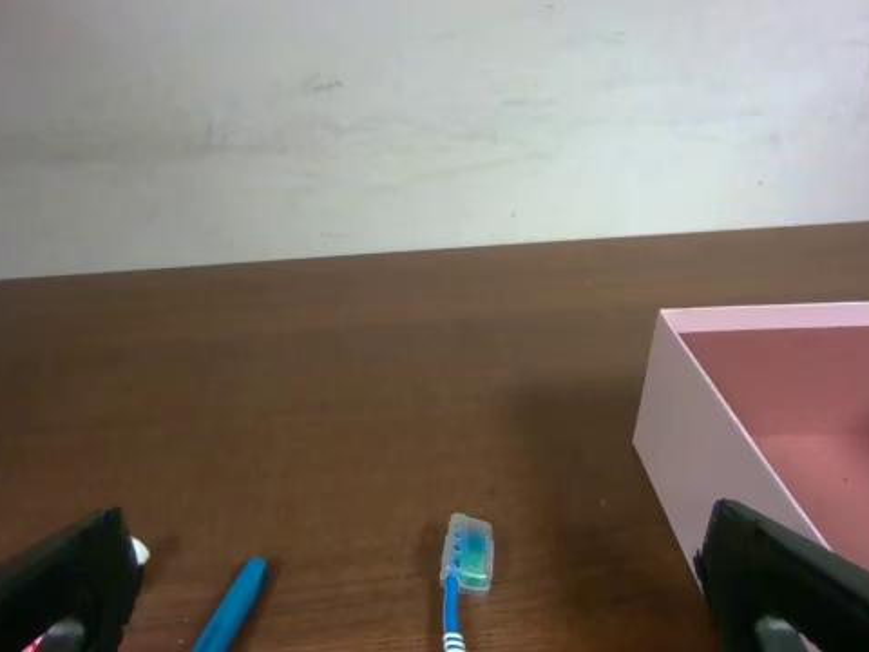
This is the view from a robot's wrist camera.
* **the blue pen left/right of gripper:** left
* **tool tip to the blue pen along axis:** 4 inches
